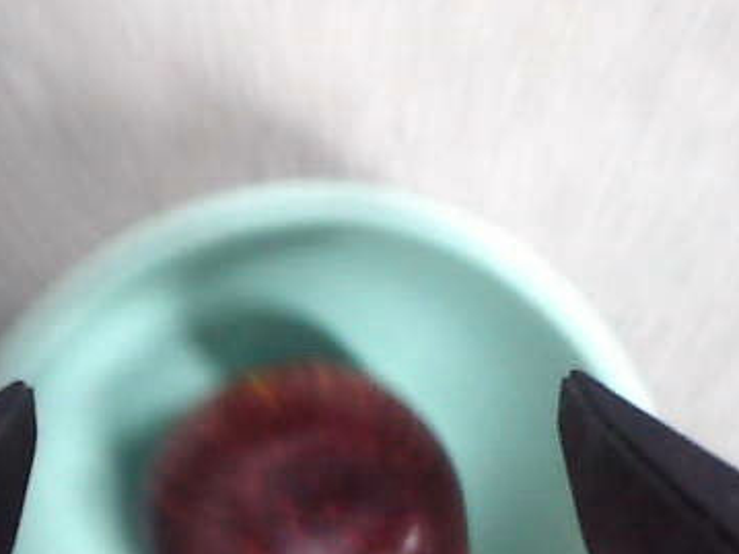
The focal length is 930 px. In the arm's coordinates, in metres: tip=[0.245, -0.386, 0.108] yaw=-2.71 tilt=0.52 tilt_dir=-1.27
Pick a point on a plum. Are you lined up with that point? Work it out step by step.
Plum: at (311, 528)
Spot straight below the gripper: (291, 385)
Gap right in the image ≈ 0.002 m
Gap up in the image ≈ -0.021 m
Image right, in the arm's axes = (cos(yaw), sin(yaw)) = (cos(-2.71), sin(-2.71)) = (-0.908, -0.418)
Image up, in the arm's axes = (-sin(yaw), cos(yaw)) = (0.418, -0.908)
Move = gap right × image right + gap up × image up = 0.002 × (-0.908, -0.418) + (-0.021) × (0.418, -0.908) = (-0.011, 0.018) m
New position = tip + move = (0.245, -0.386) + (-0.011, 0.018) = (0.234, -0.368) m
Distance to move = √((-0.011)² + 0.018²) = 0.021 m
Lined up (within 0.02 m)? 0.021 ≥ 0.02, so no
